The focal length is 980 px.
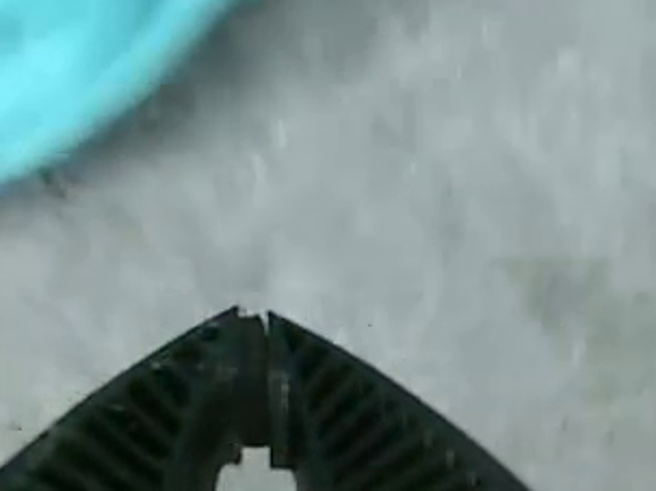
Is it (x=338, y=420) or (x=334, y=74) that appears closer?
(x=338, y=420)

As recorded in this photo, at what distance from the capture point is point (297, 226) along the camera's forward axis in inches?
8.29

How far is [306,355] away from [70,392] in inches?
4.34

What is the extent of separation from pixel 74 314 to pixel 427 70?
0.091 m

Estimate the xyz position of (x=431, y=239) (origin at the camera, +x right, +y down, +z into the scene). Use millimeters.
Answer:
(23, -1, 216)

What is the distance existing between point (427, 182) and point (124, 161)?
6.4cm

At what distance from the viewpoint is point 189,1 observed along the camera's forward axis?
179mm

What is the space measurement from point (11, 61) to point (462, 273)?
105mm

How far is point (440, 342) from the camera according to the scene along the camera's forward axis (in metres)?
0.227

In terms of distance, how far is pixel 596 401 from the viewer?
0.783 feet

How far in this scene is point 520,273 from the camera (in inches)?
8.74

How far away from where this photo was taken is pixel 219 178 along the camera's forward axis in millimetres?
204

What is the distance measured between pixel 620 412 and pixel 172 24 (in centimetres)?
14.2

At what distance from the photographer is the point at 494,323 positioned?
0.742ft

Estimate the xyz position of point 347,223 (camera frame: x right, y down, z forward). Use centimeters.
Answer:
(0.4, -0.5, 21.2)

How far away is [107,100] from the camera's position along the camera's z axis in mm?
185

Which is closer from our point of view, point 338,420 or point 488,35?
point 338,420

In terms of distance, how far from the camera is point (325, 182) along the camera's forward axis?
20.7 cm

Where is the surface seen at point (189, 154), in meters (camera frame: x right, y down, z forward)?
(-0.029, -0.019, 0.201)

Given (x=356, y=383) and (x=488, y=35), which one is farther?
(x=488, y=35)

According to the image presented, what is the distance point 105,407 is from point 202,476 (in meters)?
0.013
